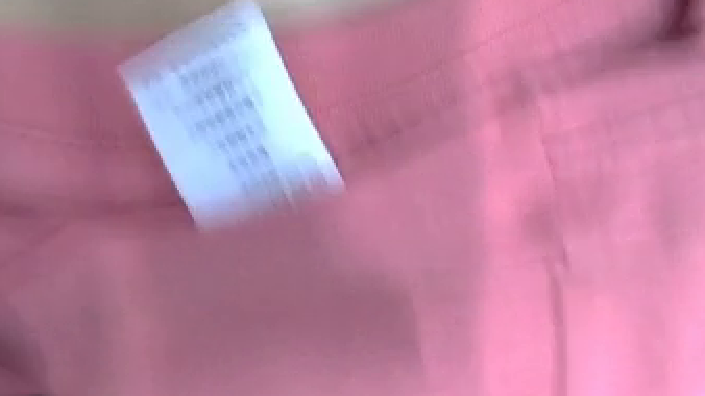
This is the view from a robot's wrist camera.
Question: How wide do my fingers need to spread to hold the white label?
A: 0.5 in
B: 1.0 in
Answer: B

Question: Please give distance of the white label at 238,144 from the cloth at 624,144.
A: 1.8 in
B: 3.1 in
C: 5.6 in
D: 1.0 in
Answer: B

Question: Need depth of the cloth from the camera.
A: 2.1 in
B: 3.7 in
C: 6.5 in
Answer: C

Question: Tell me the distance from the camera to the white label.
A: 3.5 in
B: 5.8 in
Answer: B

